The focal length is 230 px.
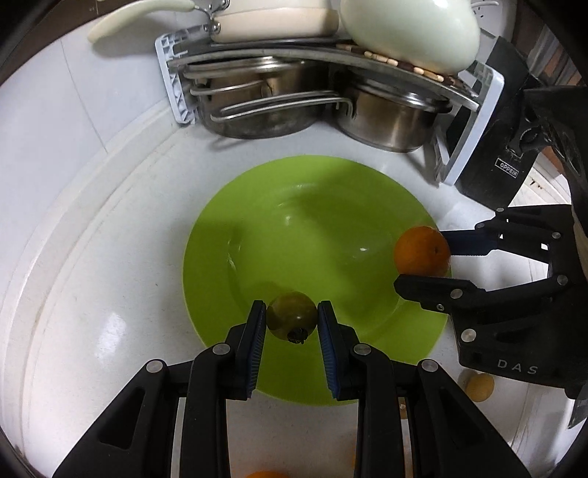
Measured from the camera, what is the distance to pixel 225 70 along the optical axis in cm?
17.5

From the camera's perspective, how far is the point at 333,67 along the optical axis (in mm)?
232

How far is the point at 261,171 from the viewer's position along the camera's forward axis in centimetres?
21.2

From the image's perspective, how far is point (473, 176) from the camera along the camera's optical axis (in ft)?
0.671

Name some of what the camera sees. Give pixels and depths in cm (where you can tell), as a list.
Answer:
- round green plate [294,205]: 20.8 cm
- white pot [408,29]
- small dark green fruit [291,319]: 10.8 cm
- black knife block [504,154]

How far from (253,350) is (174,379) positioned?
32 mm

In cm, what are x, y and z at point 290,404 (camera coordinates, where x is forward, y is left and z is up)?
(13.0, 0.1, -10.7)

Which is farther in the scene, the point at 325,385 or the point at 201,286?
the point at 201,286

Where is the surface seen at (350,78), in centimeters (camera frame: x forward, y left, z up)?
(21.3, -7.2, 21.0)

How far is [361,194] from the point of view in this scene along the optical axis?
0.689 feet

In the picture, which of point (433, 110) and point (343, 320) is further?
point (433, 110)

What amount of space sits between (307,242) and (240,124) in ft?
0.601

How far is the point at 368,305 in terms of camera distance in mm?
161

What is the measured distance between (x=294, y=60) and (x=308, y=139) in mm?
114

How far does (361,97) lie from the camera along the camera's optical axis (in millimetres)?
218

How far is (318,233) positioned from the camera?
0.635ft

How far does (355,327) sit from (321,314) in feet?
0.207

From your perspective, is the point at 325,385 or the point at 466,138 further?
the point at 466,138
